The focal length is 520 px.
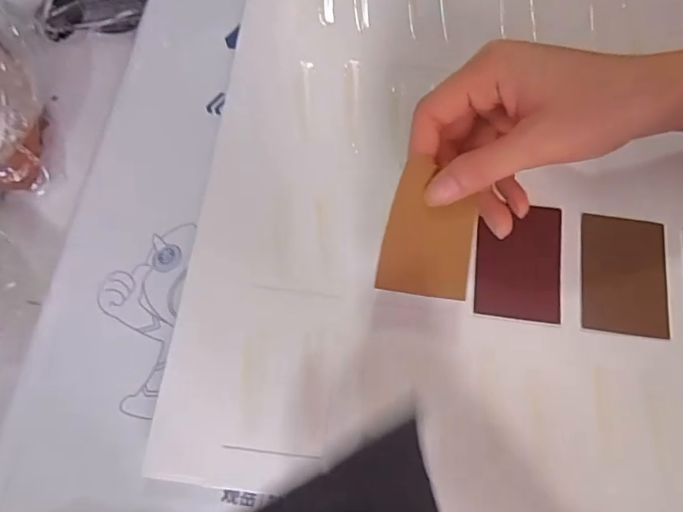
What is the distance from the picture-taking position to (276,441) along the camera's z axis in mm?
259

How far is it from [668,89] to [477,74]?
3.34 inches

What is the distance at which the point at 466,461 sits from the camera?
26.5cm

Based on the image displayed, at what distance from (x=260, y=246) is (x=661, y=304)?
0.226 metres

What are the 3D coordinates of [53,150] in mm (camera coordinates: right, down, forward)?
(-187, -69, 342)

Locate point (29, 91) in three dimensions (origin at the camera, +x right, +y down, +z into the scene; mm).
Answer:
(-182, -96, 307)

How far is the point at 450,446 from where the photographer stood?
267mm

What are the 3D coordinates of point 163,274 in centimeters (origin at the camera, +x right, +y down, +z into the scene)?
(-9.9, 1.0, 29.1)

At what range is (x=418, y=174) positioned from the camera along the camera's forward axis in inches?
10.64

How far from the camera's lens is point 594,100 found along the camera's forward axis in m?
0.243

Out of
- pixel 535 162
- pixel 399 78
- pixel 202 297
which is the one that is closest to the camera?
pixel 535 162

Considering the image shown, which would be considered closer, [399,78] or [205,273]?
[205,273]

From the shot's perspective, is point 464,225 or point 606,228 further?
point 606,228

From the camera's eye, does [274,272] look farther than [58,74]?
No

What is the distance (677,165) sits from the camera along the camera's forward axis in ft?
1.040

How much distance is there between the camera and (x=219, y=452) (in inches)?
10.11

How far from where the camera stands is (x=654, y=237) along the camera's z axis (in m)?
0.304

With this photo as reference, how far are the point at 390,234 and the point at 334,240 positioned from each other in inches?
1.54

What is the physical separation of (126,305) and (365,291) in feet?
0.428

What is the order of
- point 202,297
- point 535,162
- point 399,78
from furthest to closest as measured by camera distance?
point 399,78
point 202,297
point 535,162

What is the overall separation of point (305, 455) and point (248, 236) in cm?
12.0

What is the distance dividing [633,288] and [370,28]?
0.762ft

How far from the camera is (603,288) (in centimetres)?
29.6
